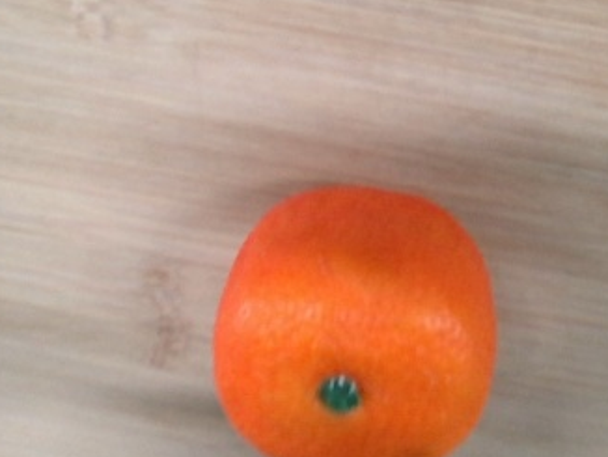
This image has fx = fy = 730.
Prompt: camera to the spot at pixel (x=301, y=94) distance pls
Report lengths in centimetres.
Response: The depth is 18.4 centimeters.

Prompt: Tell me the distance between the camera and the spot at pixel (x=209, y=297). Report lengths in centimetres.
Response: It's roughly 20.8 centimeters from the lens.

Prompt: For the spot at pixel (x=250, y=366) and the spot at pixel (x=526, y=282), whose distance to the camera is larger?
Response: The more distant is the spot at pixel (x=526, y=282).

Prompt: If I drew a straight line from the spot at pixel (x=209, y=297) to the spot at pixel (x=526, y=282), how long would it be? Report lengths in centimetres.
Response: That's roughly 8.9 centimeters.

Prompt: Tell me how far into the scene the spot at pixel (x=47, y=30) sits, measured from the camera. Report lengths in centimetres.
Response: Somewhere near 18.4 centimeters.

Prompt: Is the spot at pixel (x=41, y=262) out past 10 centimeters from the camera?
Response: yes

